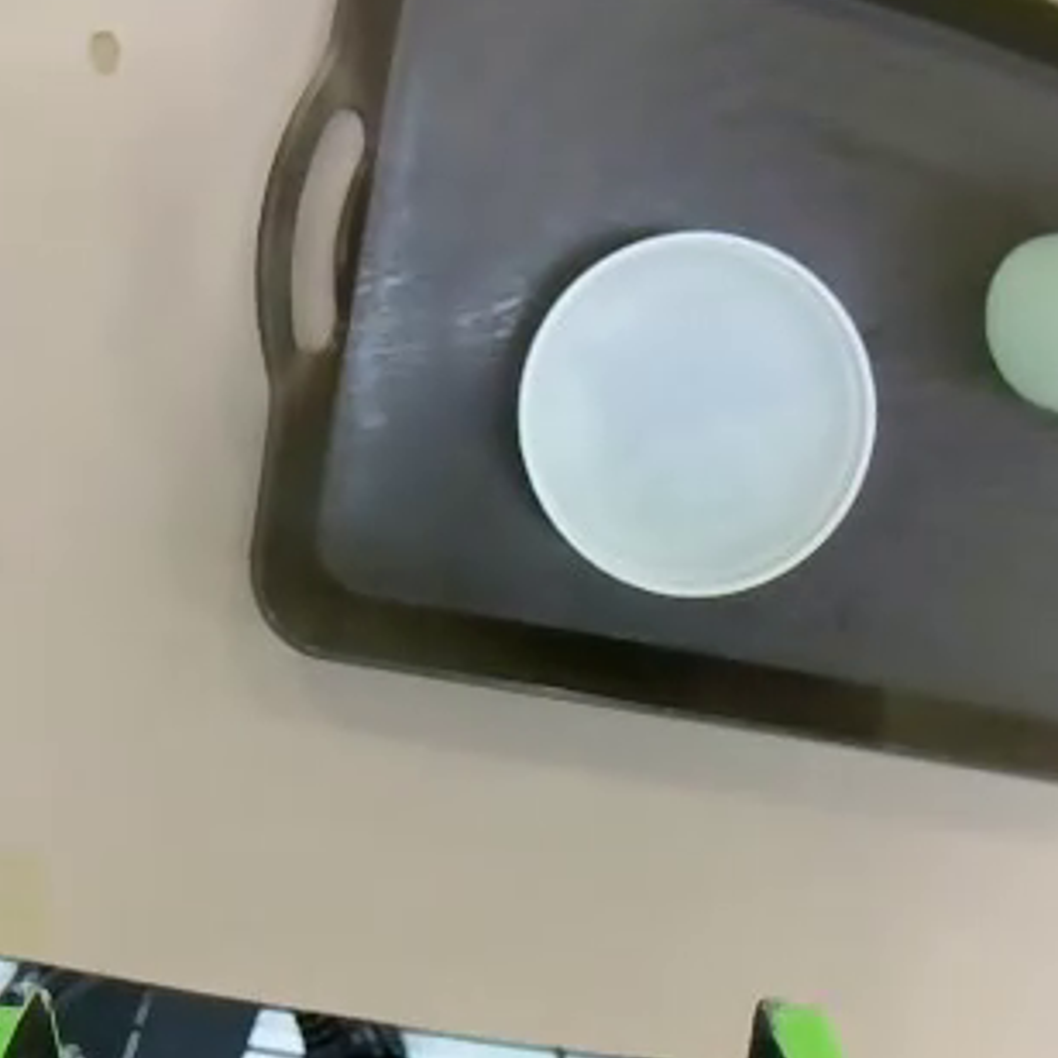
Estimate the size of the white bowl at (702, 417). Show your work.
Actual size ≈ 11.5 cm
Edge pixels: (697, 231), (697, 595)
Size in the image = 595 - 231 = 364 px
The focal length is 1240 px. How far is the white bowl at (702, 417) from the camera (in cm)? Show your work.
Distance from the camera = focal length · actual size / size in the image = 1240 · 11.5 / 364 = 39.2 cm
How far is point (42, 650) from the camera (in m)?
0.458
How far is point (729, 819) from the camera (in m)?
0.479
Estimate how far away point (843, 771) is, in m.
0.472
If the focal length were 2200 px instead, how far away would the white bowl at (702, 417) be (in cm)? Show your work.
Distance from the camera = focal length · actual size / size in the image = 2200 · 11.5 / 364 = 69.5 cm
